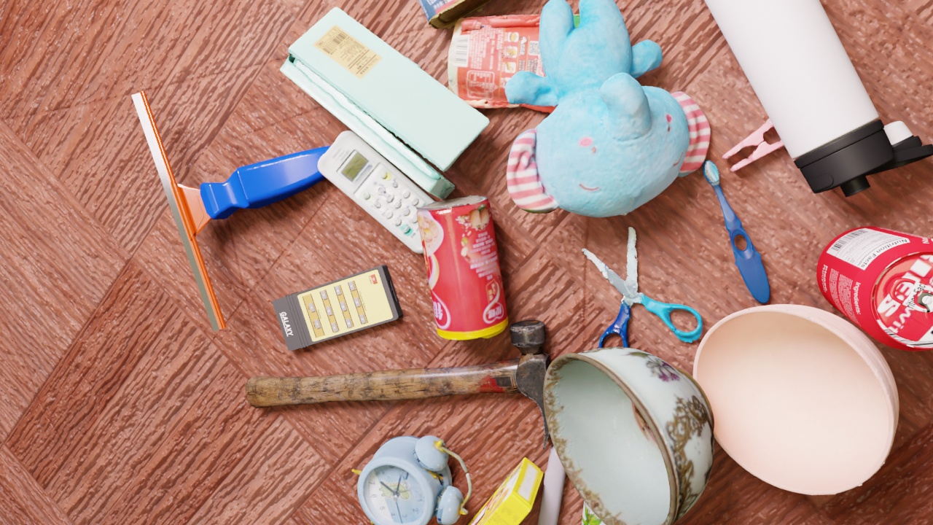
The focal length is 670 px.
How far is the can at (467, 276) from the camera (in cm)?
60.7
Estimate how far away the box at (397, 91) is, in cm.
61.4
